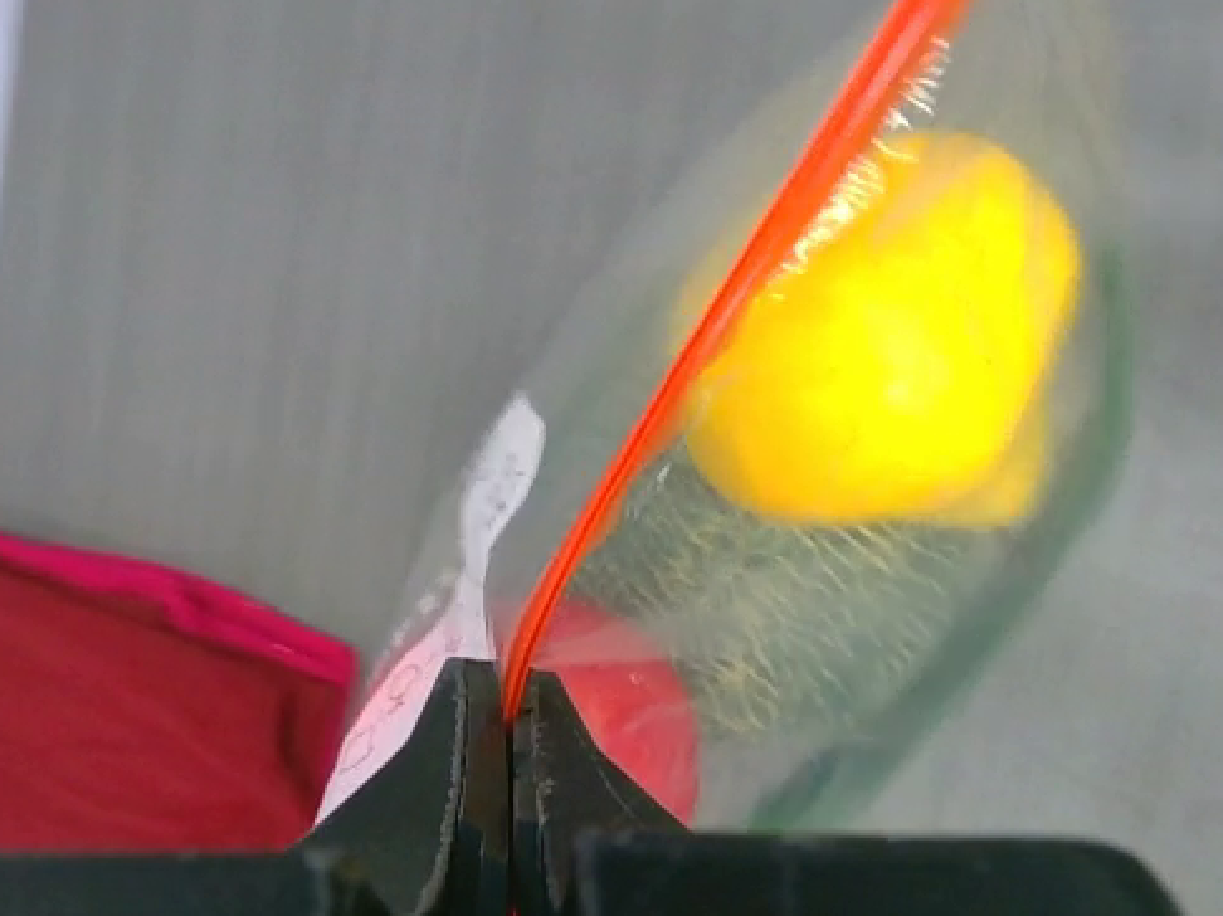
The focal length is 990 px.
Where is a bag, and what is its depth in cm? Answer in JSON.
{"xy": [814, 441], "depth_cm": 18.5}
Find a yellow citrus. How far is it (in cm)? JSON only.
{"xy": [874, 386], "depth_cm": 18.1}
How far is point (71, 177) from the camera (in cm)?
45.2
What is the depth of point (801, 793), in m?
0.365
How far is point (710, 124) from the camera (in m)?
0.361
